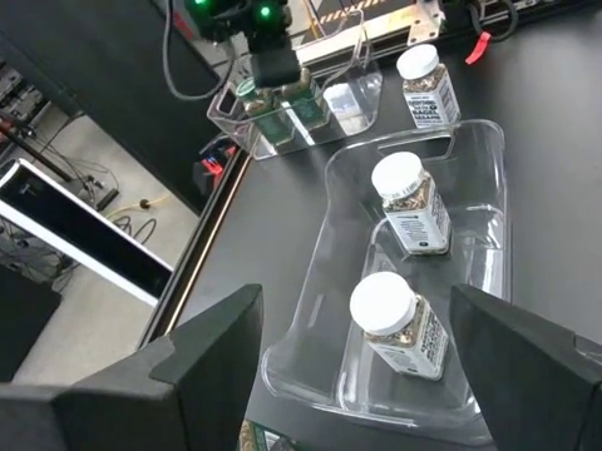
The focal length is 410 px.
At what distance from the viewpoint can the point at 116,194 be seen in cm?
302.0

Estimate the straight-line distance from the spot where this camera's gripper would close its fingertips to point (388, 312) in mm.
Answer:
176

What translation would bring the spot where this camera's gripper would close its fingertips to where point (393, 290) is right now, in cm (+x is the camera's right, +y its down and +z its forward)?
(5.0, 2.6, 17.5)

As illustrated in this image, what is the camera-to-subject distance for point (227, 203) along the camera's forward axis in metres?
0.660

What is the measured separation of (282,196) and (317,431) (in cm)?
33.2

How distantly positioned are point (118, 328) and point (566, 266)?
2113mm

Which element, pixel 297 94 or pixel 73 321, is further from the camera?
pixel 73 321

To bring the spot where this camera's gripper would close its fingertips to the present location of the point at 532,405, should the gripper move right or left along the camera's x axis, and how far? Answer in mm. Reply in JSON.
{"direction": "right", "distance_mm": 25}

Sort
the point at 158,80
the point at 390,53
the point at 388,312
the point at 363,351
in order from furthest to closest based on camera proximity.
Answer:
1. the point at 158,80
2. the point at 390,53
3. the point at 363,351
4. the point at 388,312

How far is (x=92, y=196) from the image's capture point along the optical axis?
308.6cm

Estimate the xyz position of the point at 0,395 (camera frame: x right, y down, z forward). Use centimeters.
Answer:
(-2.6, 1.5, 3.6)

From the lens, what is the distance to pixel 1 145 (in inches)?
139.64

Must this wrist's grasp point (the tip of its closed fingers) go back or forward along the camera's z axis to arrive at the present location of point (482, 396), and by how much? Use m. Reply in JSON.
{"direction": "back", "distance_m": 0.022}

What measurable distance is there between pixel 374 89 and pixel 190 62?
1431 millimetres

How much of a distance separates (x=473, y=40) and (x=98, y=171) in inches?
138.02

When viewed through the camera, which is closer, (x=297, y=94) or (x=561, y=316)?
(x=561, y=316)

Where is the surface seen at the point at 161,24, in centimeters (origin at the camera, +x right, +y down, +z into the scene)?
(-57.1, -82.4, 168.8)

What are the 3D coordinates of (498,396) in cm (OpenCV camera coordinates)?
(4.0, 3.5, 8.0)

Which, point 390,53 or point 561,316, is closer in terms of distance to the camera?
point 561,316

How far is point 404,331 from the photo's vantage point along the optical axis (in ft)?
0.922

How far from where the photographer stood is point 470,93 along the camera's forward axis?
525 millimetres

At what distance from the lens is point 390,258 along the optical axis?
0.433 m

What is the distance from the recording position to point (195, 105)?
1.874m

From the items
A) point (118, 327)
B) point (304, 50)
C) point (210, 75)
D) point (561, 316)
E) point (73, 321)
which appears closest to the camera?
point (561, 316)

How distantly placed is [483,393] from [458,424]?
10.28 inches

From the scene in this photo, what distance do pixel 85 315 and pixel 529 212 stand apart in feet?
7.909

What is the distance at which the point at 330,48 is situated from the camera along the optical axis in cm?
78.6
